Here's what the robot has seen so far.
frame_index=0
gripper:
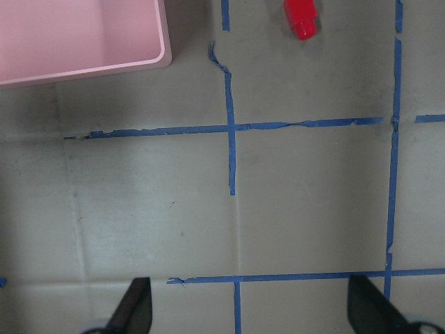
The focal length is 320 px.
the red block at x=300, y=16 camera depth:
16.3 in
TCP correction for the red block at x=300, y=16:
Right by 3.4 in, up by 8.9 in
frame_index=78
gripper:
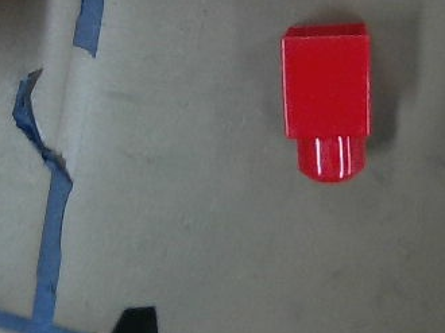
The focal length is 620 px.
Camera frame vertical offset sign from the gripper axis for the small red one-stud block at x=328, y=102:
Up
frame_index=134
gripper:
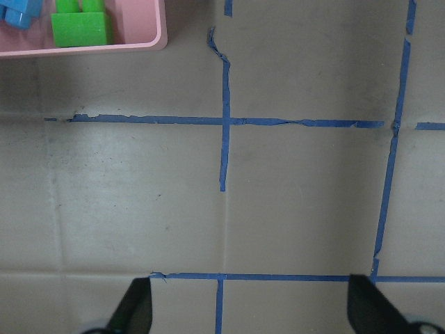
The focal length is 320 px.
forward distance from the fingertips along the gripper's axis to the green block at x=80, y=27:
9.6 in
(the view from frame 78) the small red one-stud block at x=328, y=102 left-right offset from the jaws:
Left by 0.1 in
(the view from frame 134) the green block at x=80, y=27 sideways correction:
Left by 7.3 in
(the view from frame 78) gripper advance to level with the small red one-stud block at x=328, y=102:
2.5 in
